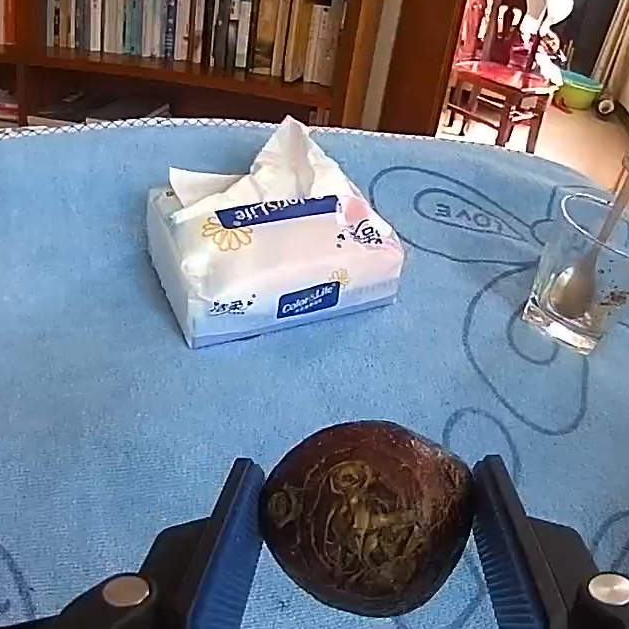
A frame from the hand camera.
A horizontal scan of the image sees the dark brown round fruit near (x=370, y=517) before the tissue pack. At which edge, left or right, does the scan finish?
left
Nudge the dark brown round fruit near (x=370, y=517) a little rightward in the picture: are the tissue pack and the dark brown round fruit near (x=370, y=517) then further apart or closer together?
further apart
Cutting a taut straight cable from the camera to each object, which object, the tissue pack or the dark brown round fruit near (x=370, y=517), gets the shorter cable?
the dark brown round fruit
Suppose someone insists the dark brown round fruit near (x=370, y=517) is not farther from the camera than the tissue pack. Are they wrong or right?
right
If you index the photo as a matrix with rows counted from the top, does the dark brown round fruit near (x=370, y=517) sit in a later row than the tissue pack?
yes
